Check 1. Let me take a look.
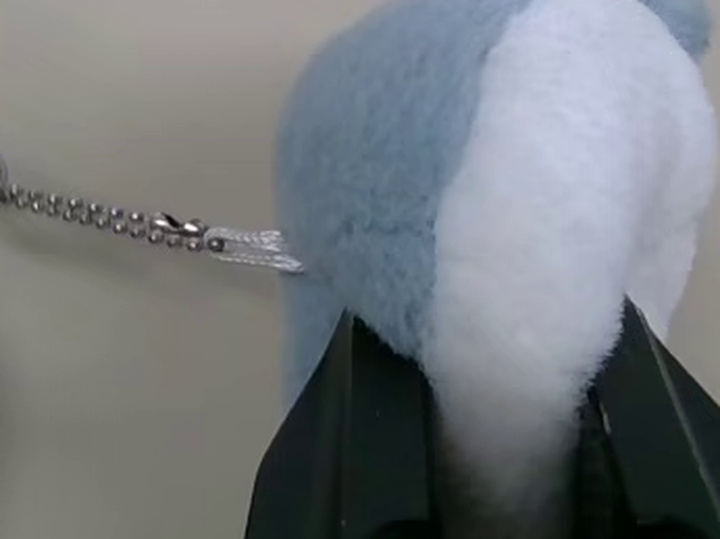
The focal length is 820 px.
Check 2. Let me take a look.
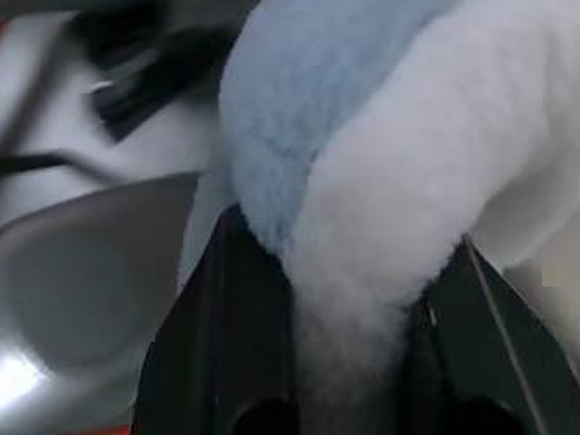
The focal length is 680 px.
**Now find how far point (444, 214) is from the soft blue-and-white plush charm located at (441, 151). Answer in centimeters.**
0.6

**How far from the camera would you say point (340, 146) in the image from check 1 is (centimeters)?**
8.1

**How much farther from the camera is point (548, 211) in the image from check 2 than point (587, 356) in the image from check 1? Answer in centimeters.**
3.0

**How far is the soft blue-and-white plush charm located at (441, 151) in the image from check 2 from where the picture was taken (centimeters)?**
6.5

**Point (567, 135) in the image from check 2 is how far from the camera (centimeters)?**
8.1

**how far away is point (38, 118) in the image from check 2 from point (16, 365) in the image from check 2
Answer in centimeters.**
68.4

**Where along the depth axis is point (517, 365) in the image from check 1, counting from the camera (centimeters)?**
6.5

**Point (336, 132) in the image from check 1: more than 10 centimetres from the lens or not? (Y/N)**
N

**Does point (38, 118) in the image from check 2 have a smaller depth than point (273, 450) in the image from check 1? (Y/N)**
N

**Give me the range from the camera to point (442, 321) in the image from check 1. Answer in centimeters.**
6.7

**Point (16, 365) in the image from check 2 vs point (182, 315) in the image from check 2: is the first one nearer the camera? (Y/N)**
N

